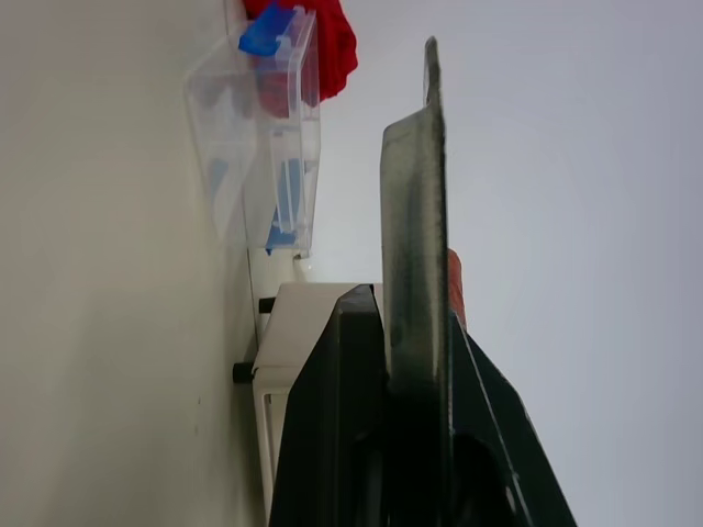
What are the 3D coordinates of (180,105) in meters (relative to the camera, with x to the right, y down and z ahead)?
(-0.089, -0.084, 0.224)

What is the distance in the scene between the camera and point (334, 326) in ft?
0.248

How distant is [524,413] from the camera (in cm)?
6.5

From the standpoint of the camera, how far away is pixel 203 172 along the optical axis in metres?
0.256

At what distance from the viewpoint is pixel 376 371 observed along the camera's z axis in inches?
2.58

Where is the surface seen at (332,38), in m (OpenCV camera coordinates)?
(-0.019, -0.225, 0.427)

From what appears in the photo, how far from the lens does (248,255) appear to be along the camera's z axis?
0.366m

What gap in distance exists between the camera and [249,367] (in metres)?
0.325

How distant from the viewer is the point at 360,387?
0.063m

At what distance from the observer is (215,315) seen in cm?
28.2

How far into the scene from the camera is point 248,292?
14.48 inches
